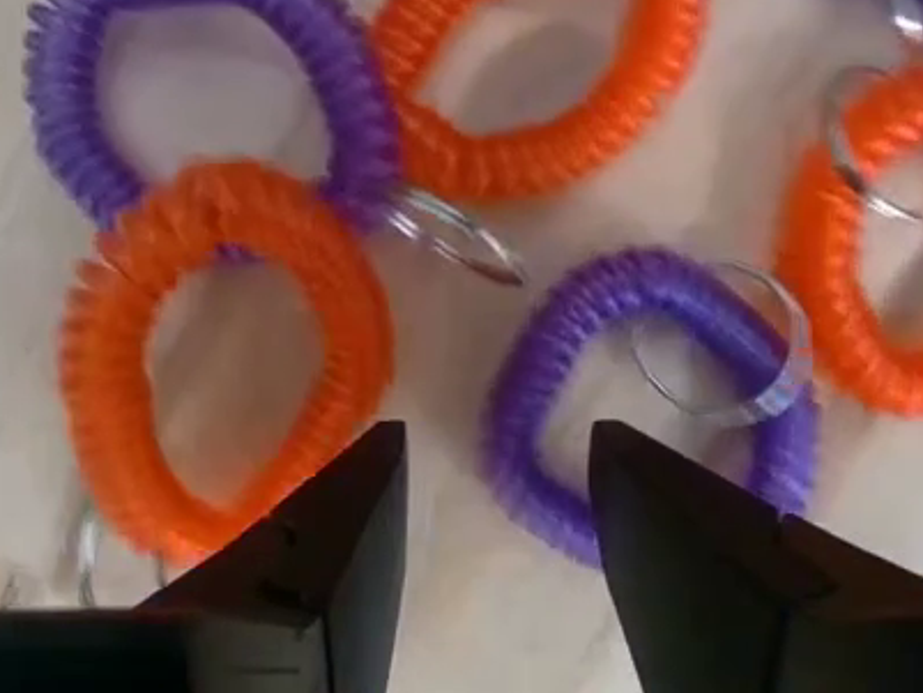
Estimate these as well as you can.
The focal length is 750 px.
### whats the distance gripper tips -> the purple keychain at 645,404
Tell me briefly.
Measured at the fingertips, my distance to the purple keychain at 645,404 is 2.5 centimetres.

